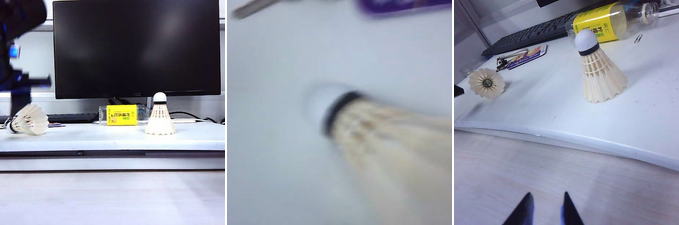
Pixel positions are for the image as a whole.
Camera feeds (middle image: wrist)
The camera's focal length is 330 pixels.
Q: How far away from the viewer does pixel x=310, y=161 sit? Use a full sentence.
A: From the lens, pixel x=310, y=161 is about 157 mm away.
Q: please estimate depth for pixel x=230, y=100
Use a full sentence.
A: In camera coordinates, pixel x=230, y=100 has a depth of 171 mm.
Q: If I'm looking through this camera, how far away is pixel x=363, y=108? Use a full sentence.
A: The camera is separated from pixel x=363, y=108 by 140 mm.
